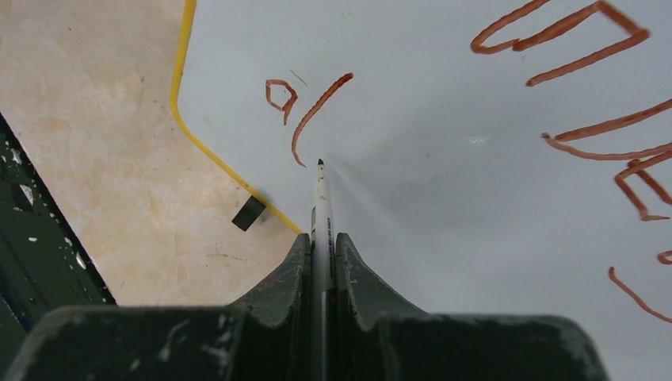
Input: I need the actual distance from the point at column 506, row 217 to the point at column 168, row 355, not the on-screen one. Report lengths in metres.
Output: 0.165 metres.
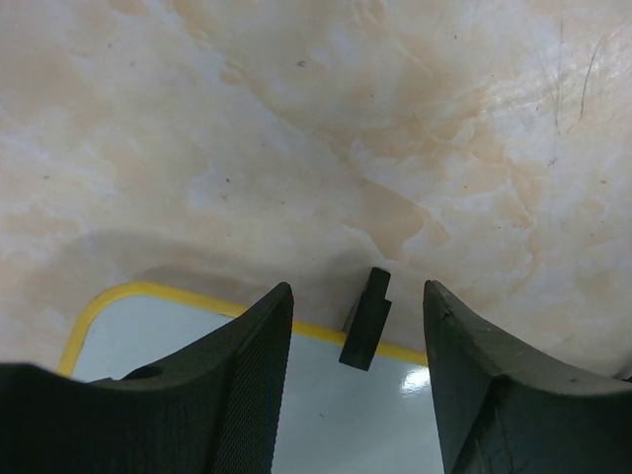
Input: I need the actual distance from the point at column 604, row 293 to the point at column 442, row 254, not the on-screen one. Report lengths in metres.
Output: 0.076 metres.
